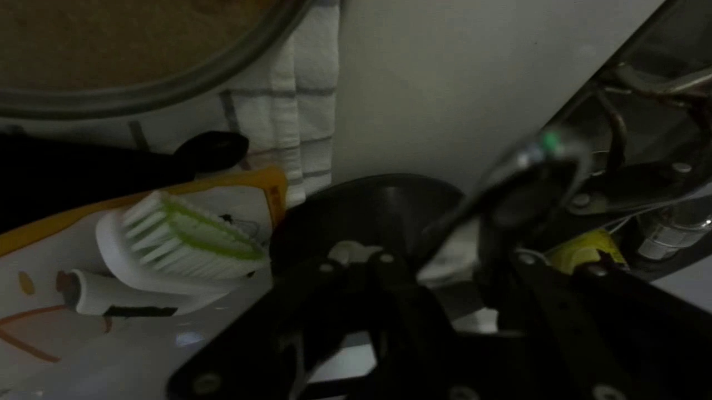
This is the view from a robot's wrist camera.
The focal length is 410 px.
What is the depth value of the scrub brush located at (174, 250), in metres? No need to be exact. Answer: ~0.17 metres
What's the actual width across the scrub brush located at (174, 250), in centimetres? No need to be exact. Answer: ~4 centimetres
